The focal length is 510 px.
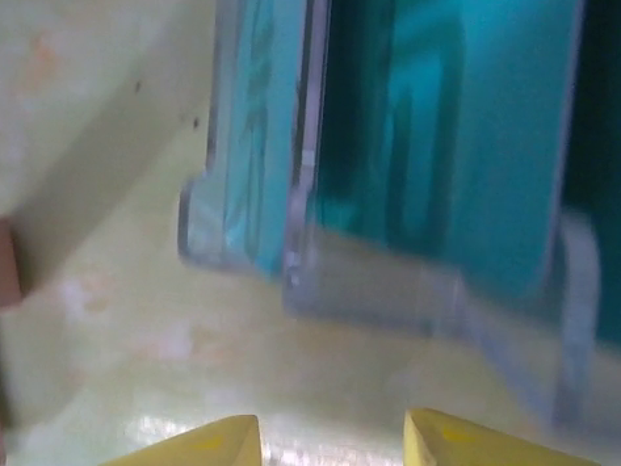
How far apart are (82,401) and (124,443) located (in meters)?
0.015

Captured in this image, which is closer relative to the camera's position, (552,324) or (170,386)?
(552,324)

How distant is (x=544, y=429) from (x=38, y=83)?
5.50 inches

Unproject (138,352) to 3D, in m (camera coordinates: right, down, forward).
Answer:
(-0.042, 0.029, 0.124)

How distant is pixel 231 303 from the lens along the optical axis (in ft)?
0.387

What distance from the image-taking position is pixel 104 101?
0.397ft

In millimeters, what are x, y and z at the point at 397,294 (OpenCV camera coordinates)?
(19, 13, 109)

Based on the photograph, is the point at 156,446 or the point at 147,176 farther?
the point at 147,176

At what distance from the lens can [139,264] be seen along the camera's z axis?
0.122 meters

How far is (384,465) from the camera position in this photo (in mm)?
113

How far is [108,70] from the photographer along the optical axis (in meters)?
0.120

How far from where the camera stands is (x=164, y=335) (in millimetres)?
122

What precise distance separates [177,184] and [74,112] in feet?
0.104

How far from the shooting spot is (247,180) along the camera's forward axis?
0.376 feet

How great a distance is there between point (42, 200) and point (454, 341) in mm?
103

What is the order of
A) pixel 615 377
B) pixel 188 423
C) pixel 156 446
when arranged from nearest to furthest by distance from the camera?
pixel 156 446 → pixel 615 377 → pixel 188 423

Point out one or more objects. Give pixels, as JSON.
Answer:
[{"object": "clear rack", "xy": [423, 294]}]

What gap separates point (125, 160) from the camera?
0.121m
